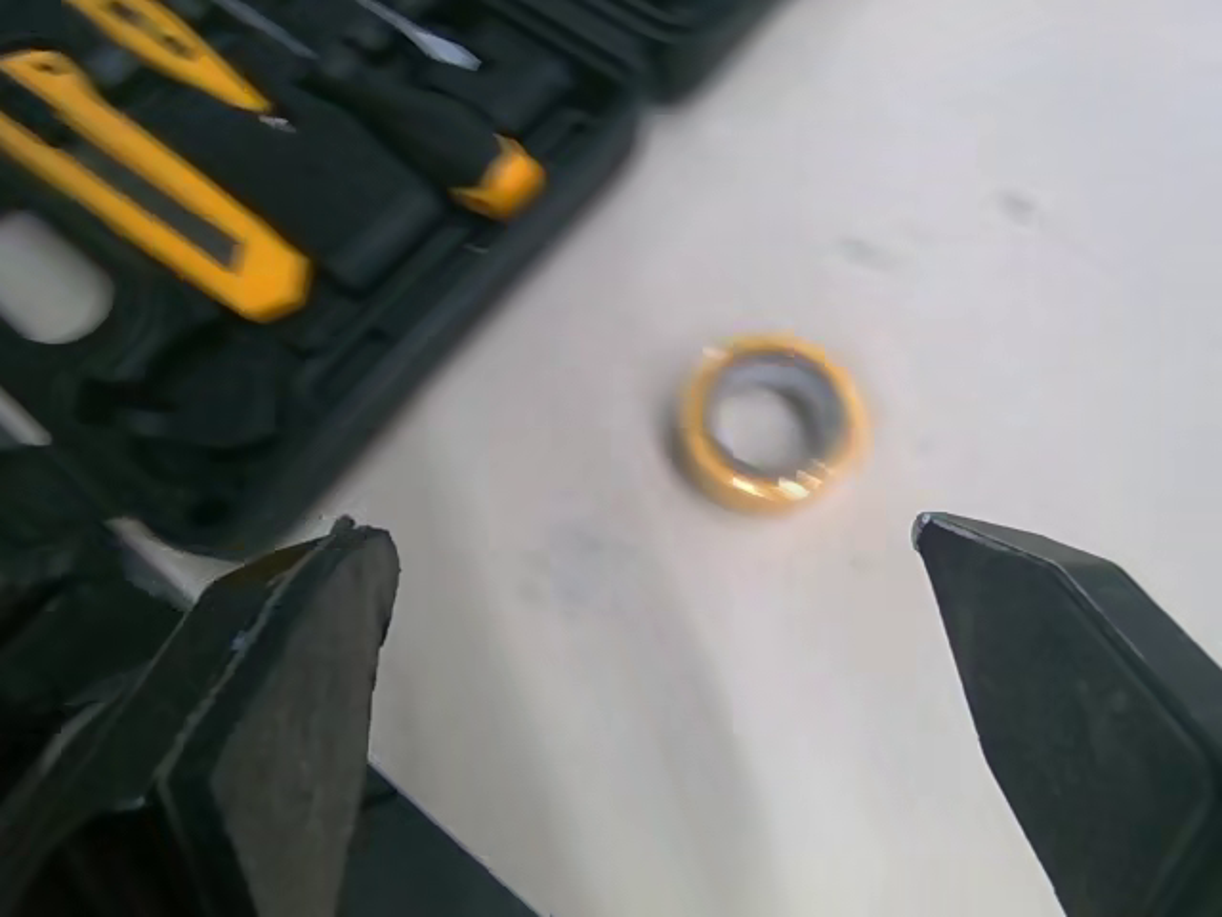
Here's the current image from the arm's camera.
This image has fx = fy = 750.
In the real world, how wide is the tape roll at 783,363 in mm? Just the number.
44

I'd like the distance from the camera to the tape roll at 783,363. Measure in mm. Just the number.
185

